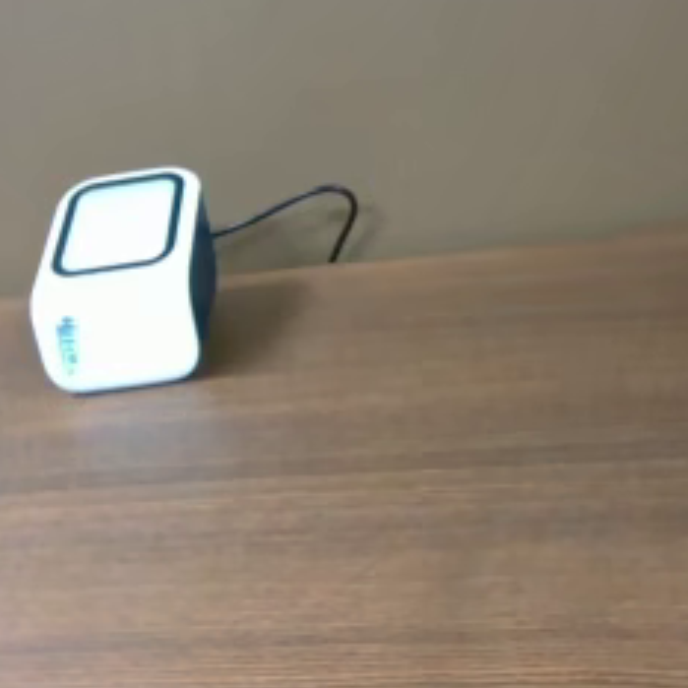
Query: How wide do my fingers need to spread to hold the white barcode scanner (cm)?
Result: 10 cm
